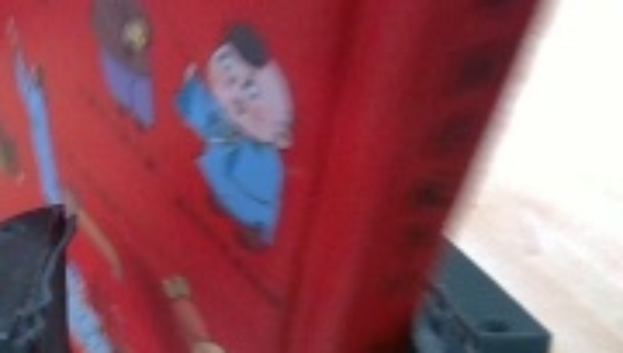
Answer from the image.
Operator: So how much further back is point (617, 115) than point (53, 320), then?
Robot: 11.9in
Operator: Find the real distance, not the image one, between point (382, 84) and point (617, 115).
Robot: 13.4in
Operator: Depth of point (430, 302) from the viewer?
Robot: 3.3in
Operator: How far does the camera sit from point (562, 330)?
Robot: 11.6in
